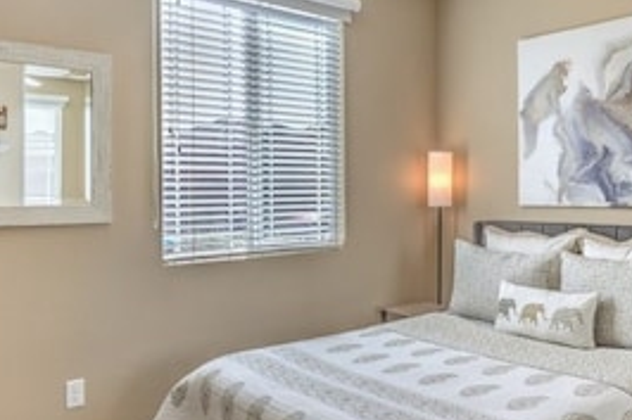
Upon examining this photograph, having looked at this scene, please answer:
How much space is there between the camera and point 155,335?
3.22m

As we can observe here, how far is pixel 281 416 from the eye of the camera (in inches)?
85.5

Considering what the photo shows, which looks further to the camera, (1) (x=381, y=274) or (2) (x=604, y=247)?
(1) (x=381, y=274)

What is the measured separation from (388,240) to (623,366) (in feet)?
6.35

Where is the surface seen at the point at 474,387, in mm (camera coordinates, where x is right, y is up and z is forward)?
(579, -644, 2281)

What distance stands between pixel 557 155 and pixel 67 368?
111 inches

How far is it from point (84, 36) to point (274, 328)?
5.94 ft

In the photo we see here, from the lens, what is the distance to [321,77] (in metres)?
3.86

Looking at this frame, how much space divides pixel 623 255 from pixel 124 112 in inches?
98.0

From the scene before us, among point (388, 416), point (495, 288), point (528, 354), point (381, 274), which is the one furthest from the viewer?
point (381, 274)

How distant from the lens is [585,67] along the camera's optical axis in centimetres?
347

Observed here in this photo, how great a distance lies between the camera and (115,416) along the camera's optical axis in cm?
311

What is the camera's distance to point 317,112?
3.84m

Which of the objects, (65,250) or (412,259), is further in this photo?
(412,259)

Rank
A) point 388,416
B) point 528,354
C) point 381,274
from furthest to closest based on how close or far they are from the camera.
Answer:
1. point 381,274
2. point 528,354
3. point 388,416

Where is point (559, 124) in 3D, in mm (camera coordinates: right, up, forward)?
(1429, 499, 3611)

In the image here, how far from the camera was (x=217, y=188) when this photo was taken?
135 inches

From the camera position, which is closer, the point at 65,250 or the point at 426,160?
the point at 65,250

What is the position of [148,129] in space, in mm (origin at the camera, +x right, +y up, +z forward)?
(-807, 398, 3180)

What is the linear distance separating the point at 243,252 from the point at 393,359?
1188 millimetres

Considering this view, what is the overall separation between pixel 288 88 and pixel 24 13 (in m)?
1.42

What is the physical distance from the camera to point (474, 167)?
13.8ft

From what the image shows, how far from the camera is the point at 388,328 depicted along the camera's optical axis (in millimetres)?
3178
